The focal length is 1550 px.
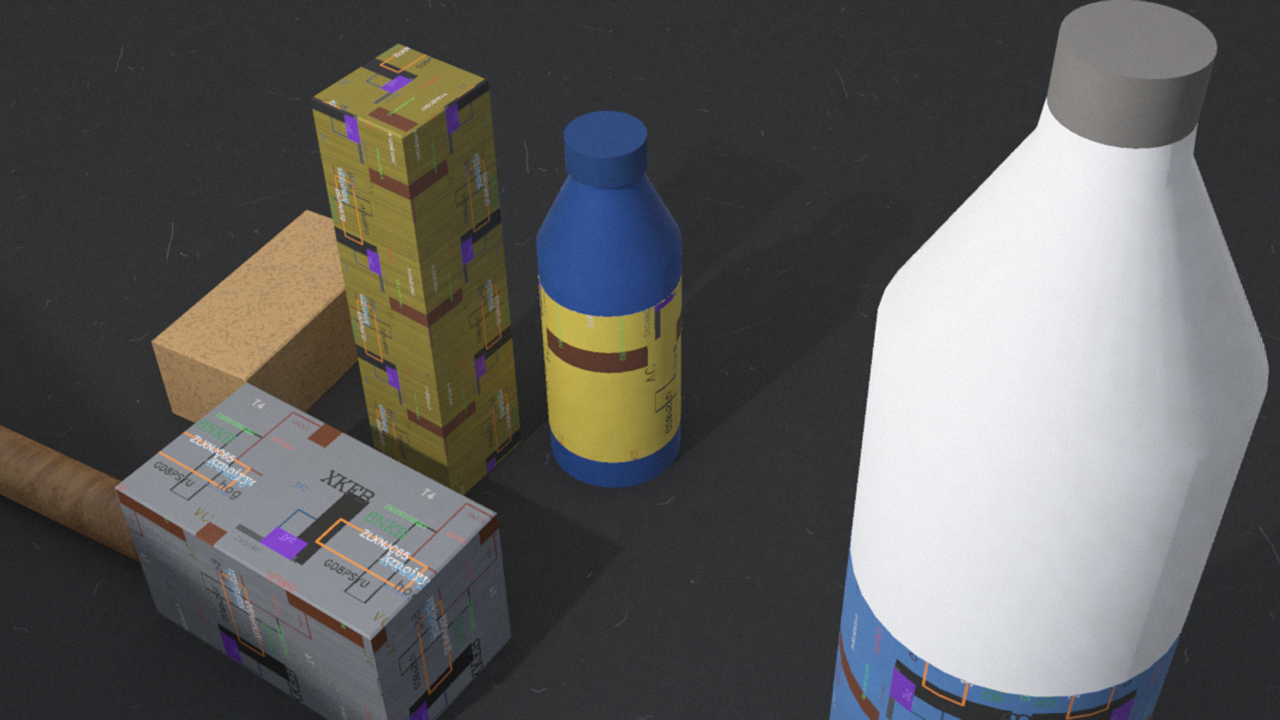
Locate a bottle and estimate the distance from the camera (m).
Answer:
(1055,407), 0.323 m

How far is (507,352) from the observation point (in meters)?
0.62

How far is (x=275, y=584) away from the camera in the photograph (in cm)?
51.6

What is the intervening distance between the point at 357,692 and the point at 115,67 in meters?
0.50

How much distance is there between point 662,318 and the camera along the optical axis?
0.59 metres

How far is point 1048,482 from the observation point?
32.9cm

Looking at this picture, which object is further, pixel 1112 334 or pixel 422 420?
pixel 422 420

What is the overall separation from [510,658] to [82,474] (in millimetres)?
189

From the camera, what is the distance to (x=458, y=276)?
0.57 meters

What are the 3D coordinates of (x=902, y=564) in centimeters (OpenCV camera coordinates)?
(6.3, 4.9, 37.3)

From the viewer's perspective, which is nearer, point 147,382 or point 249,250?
point 147,382

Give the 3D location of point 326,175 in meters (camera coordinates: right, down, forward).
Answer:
(-0.112, -0.066, 0.554)

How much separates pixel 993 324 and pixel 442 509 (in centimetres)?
26.2

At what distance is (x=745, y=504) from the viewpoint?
634mm

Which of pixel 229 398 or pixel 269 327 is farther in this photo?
pixel 269 327

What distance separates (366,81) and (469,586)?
17.9 cm

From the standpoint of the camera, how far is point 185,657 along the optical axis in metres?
0.58

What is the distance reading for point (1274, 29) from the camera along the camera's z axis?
905 millimetres
